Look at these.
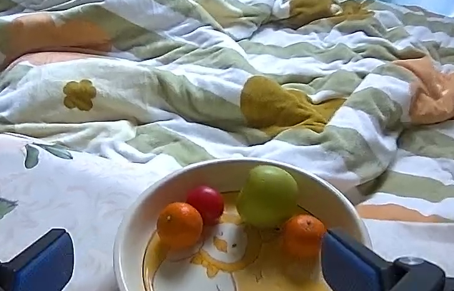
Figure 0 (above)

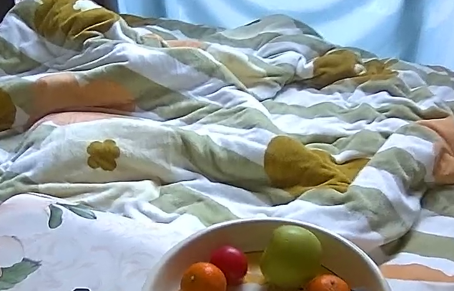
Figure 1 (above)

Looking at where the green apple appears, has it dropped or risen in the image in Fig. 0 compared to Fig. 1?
Risen
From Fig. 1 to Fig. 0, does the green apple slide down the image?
No
